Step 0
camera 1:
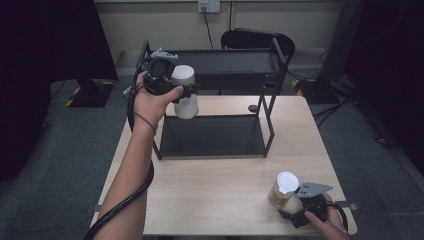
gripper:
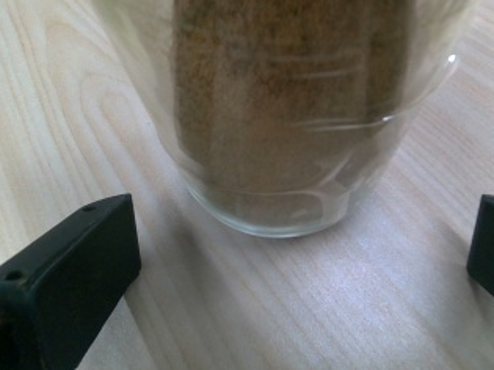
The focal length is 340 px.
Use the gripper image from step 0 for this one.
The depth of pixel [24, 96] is 0.15 meters.
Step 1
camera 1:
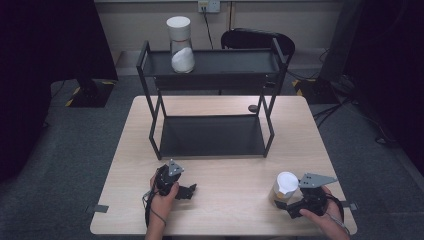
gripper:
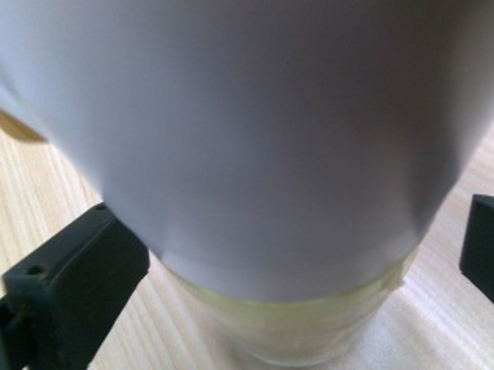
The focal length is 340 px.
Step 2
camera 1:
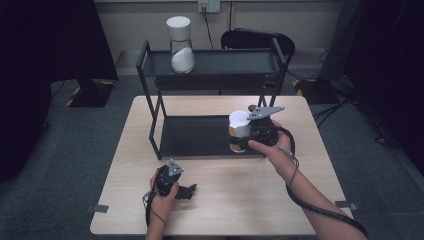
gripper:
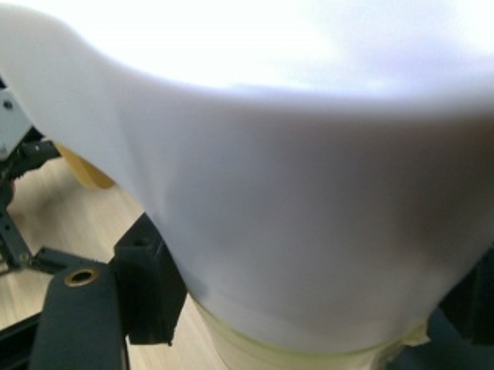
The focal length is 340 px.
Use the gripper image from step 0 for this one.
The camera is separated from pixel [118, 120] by 0.14 meters.
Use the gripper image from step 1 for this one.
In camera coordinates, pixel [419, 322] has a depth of 0.12 meters.
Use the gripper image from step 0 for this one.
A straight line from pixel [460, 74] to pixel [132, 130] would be 0.14 meters long.
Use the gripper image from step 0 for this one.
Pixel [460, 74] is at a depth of 0.14 meters.
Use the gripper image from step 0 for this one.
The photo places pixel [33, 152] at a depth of 0.14 meters.
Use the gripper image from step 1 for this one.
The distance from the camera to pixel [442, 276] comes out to 0.13 meters.
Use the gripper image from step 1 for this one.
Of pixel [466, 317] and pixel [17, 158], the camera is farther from pixel [17, 158].
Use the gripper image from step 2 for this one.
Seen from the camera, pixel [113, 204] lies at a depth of 0.31 meters.
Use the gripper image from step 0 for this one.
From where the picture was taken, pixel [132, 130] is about 0.14 meters away.
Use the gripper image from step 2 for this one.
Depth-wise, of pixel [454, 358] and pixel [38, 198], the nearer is pixel [454, 358].
